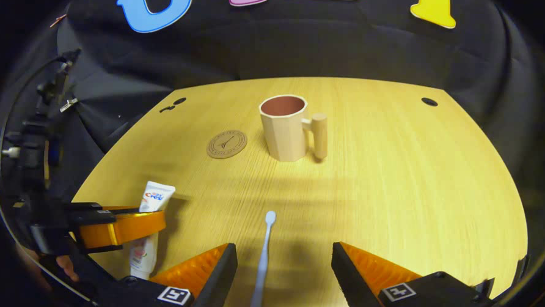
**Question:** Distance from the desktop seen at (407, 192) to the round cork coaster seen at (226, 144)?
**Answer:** 13.7 in

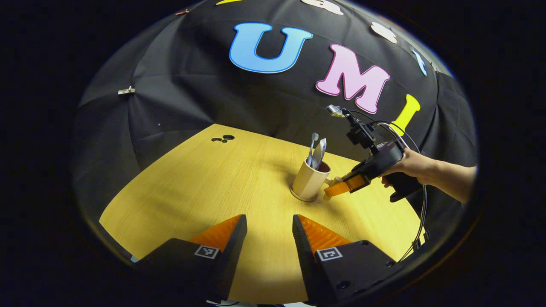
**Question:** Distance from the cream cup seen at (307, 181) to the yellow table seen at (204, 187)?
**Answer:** 9.9 in

